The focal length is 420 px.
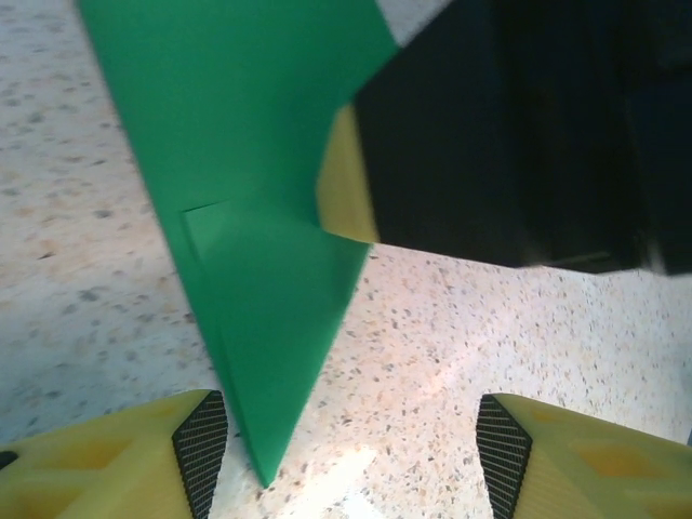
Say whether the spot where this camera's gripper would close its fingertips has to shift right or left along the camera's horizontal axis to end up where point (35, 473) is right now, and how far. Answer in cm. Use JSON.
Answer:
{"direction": "left", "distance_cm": 4.5}

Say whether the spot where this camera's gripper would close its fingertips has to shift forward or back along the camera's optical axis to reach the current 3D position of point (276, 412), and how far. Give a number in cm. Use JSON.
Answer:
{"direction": "forward", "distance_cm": 4.7}

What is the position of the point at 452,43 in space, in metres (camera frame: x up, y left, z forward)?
(0.044, -0.022, 0.085)

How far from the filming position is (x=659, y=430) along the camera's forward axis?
28.0 centimetres

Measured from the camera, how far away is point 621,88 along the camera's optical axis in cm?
7.4

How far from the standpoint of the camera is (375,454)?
159 mm

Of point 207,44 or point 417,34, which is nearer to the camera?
point 417,34

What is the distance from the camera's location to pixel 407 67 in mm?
91

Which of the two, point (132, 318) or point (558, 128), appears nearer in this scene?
point (558, 128)

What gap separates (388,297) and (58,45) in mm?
151

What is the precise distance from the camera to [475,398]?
19.5cm

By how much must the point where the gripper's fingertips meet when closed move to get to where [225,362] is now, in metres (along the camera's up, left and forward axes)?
(0.000, 0.041, 0.044)

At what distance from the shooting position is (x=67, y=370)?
0.115 meters

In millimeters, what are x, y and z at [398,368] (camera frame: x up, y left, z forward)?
(-46, -22, 177)

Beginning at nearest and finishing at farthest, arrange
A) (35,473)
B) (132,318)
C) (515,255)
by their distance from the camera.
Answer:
(35,473), (515,255), (132,318)

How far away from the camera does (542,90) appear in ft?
0.269

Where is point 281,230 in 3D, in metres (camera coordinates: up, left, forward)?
(0.010, 0.024, 0.156)

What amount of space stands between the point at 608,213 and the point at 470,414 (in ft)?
0.459

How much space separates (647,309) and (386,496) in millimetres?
279

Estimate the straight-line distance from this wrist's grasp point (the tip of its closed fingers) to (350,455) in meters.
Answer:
0.071

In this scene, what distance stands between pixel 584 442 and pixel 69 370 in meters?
0.124

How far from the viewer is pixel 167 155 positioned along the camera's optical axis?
0.147 metres

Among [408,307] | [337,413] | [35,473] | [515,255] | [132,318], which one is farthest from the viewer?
[408,307]

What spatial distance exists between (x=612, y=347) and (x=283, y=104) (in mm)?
260

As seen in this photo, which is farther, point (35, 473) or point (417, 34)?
point (417, 34)

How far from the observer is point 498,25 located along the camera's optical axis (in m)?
0.082

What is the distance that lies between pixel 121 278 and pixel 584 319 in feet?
0.869
